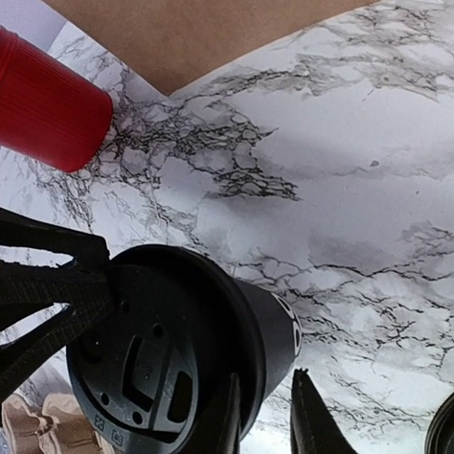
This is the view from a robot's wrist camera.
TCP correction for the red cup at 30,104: 0.208 meters to the left, then 0.079 meters up
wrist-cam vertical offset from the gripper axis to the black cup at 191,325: 0.019 meters up
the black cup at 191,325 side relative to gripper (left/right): Left
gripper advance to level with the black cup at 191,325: 0.009 meters
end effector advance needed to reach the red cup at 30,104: 0.196 meters
